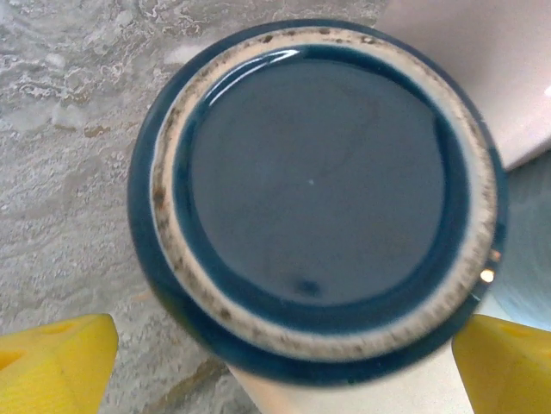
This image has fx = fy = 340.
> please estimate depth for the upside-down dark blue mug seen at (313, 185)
Around 7.0 cm
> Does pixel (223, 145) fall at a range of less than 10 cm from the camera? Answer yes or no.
Yes
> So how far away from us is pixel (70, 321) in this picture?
Around 8.4 cm
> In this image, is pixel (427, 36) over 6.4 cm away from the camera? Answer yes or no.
Yes
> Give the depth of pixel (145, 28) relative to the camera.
Around 17.4 cm
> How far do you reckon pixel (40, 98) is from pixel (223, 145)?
Around 14.6 cm
